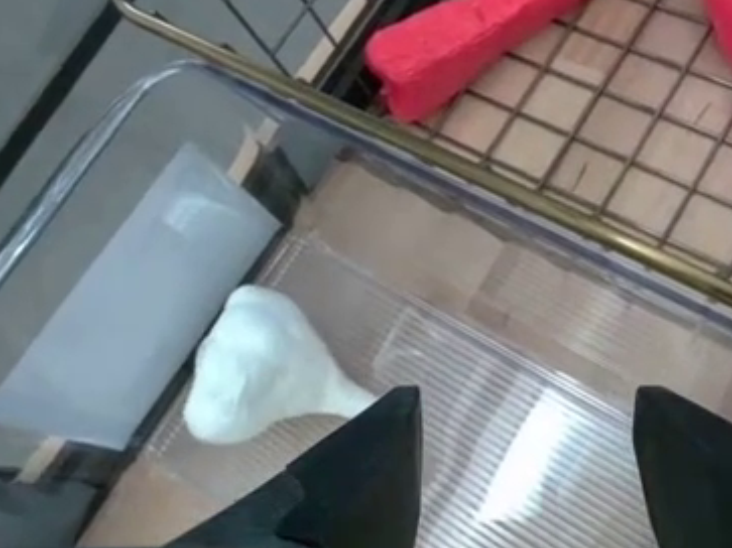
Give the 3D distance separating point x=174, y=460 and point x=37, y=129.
61.5 in.
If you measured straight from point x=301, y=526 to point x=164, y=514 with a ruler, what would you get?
9.7 in.
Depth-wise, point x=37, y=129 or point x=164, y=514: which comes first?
Point x=164, y=514.
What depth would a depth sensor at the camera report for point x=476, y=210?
11.1 in.
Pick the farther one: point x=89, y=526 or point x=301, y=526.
Point x=89, y=526.
